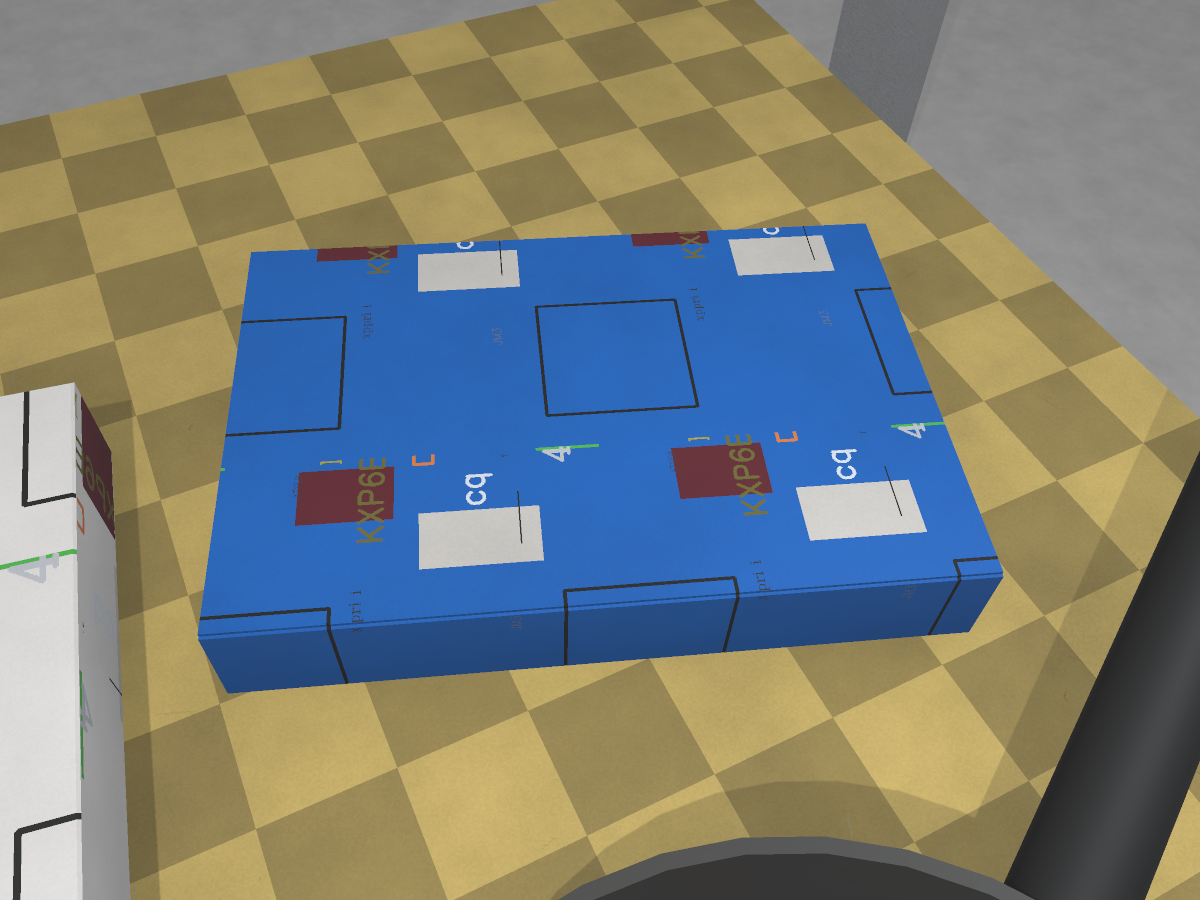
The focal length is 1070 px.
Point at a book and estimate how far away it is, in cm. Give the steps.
Position in the image: (579, 459)
Endpoints: (220, 474), (940, 415)
Size in the image = sqrt((940 - 220)^2 + (474 - 415)^2) = 722 px
Actual size: about 21.9 cm
Distance from the camera = focal length * actual size / size in the image = 1070 * 21.9 / 722 = 32.5 cm
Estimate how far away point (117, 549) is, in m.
0.333
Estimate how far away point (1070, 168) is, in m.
1.731
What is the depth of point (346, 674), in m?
0.303
